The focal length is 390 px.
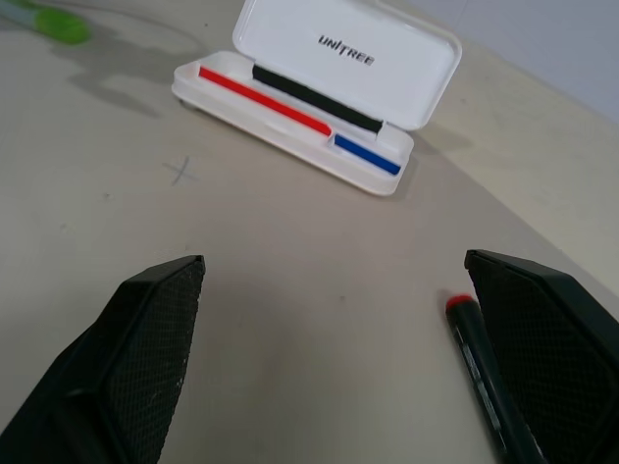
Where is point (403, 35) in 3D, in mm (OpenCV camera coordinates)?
(71, -148, 291)

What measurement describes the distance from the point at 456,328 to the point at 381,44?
8.47 inches

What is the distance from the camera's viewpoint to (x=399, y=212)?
0.277 m

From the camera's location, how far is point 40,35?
12.60 inches

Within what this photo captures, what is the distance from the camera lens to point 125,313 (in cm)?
6.6

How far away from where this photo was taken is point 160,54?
345mm

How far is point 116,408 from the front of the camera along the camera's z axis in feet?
0.189

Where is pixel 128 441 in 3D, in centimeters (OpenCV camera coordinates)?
(-2.9, 3.3, 6.0)

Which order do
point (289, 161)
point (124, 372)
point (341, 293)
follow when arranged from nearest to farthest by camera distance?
point (124, 372)
point (341, 293)
point (289, 161)

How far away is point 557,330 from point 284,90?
293mm

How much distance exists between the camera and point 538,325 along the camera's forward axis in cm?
7.1

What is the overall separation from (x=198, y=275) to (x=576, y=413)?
0.273ft

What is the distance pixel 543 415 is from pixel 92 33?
1.384 ft

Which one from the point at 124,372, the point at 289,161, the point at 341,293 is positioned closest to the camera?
the point at 124,372

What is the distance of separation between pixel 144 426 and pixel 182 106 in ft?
0.932

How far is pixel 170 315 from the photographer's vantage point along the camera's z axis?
0.078m

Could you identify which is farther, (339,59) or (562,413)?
(339,59)

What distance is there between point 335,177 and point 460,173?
4.85 inches

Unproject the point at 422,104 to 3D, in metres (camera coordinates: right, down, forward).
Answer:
(0.090, -0.101, 0.308)

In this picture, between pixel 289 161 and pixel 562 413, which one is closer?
pixel 562 413

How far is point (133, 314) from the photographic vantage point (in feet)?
0.216

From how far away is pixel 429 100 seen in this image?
30.6 cm

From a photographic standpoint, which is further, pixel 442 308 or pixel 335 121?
pixel 335 121
